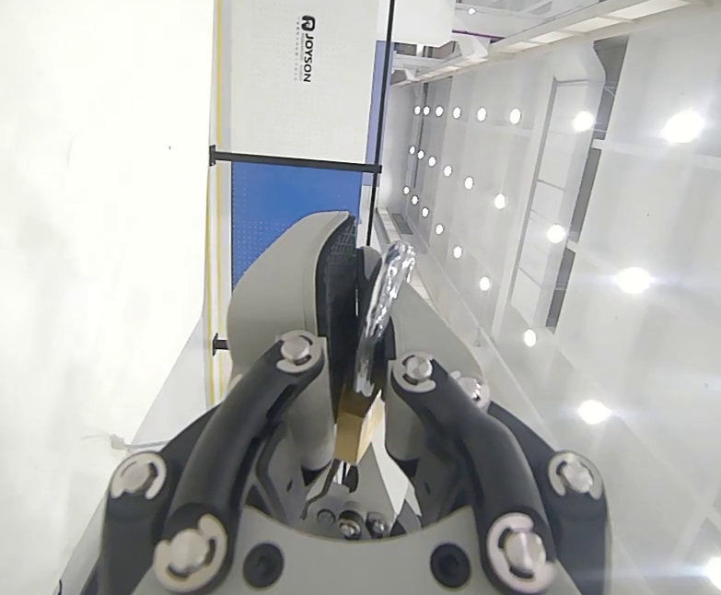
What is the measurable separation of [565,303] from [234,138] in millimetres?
4518

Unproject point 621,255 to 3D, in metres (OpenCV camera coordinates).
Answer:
(2.942, -0.466, 4.841)

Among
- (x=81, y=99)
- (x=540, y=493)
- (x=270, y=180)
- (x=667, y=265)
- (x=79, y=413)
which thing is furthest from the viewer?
(x=667, y=265)

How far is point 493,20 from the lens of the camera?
18.650ft

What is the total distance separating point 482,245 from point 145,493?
702.0cm

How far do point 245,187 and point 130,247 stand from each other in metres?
2.837

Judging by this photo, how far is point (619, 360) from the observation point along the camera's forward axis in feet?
16.133

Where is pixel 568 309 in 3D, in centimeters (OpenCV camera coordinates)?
(263.8, 14.8, 552.9)

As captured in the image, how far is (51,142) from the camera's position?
24.5 cm

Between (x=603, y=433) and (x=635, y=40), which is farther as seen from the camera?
(x=603, y=433)

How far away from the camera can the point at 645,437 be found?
4.689 metres

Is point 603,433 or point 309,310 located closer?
point 309,310

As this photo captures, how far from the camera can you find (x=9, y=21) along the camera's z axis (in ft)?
0.631

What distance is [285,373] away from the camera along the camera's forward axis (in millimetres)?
91

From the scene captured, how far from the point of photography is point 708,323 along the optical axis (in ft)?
13.271

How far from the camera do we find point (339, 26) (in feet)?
8.531

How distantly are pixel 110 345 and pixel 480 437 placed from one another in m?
0.375

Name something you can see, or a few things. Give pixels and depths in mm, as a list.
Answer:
- brass lock [357,428]: 119 mm
- shackle [388,291]: 111 mm
